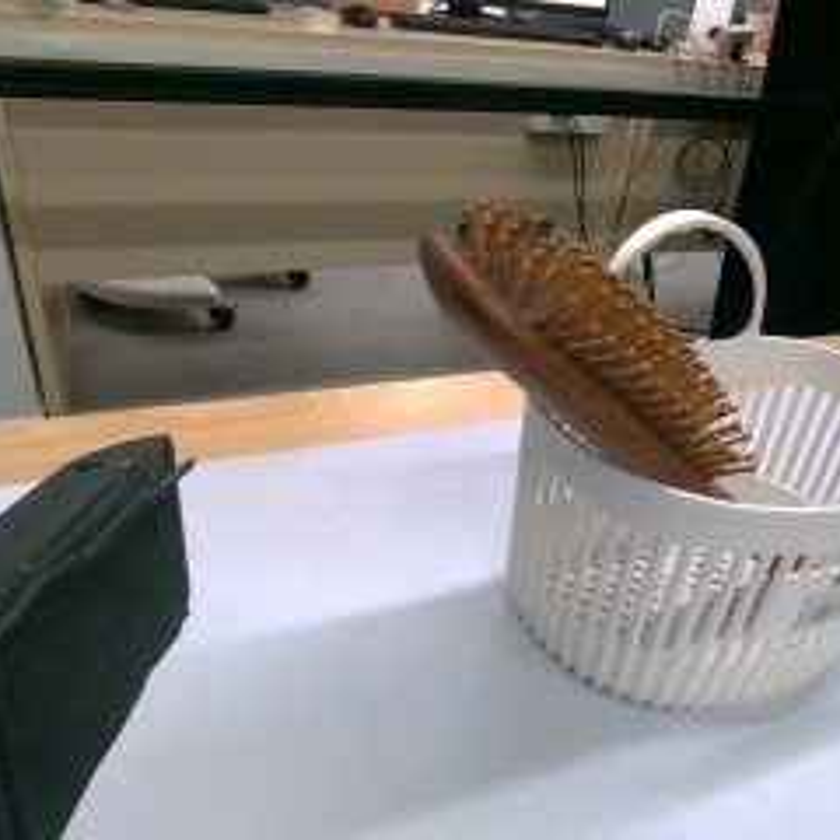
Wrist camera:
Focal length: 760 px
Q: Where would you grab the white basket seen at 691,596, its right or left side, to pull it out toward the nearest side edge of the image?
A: right
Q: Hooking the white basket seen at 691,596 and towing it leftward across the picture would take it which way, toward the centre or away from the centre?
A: toward the centre
